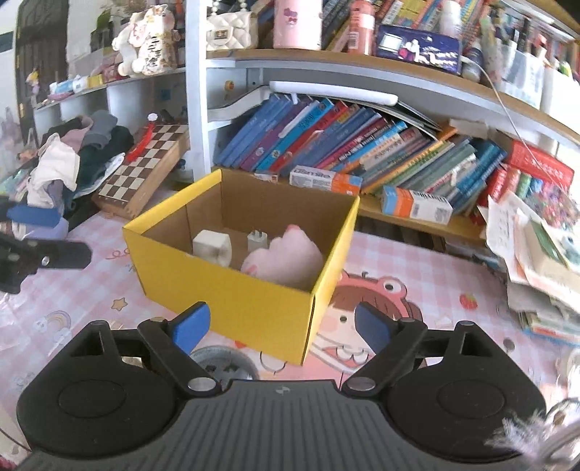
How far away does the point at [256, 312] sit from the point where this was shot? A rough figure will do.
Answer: 249 mm
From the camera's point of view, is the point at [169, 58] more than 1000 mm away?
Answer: No
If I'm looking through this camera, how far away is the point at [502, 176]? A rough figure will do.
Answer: 409 mm
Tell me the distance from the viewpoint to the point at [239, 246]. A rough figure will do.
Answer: 459 mm
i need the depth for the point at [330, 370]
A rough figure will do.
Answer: 274 mm
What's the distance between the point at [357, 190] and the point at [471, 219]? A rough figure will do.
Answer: 282 mm
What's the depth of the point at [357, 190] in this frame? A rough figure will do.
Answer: 509 mm
